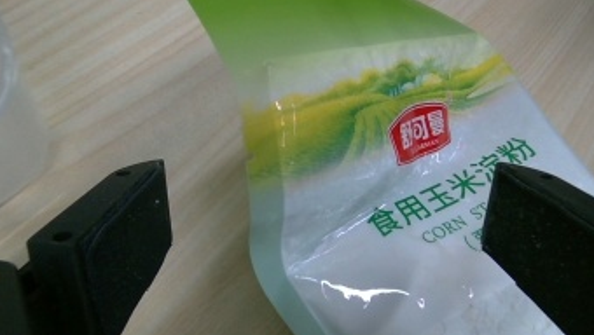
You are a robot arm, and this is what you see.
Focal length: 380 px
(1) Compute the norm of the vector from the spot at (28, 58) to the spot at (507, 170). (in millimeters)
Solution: Around 172 millimeters.
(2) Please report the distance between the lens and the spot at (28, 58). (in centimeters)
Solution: Around 14.9 centimeters.
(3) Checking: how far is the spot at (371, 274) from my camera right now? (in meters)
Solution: Around 0.116 meters.
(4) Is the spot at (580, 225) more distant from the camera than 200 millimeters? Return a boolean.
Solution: False
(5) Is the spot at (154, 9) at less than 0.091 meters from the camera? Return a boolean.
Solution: False
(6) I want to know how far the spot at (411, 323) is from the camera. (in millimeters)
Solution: Around 110 millimeters.
